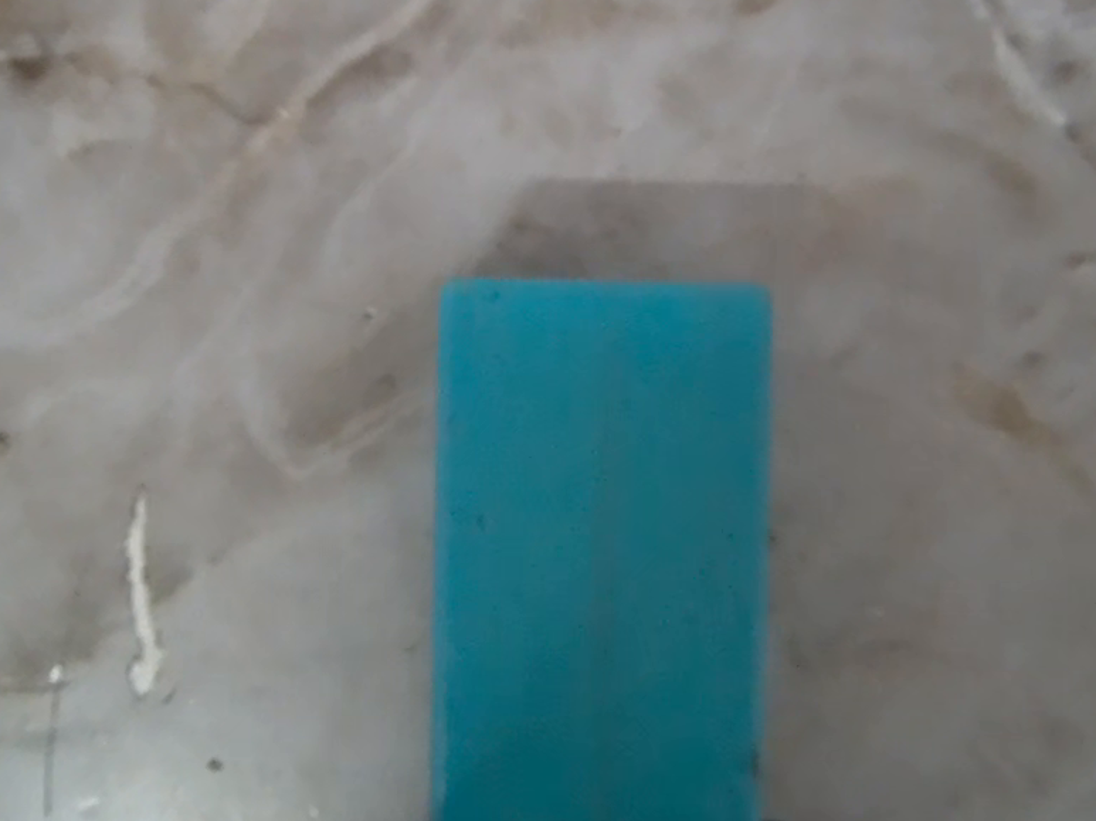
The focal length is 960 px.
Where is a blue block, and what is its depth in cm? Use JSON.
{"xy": [600, 444], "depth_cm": 8.2}
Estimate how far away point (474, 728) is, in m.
0.082
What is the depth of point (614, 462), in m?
0.082
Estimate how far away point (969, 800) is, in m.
0.098
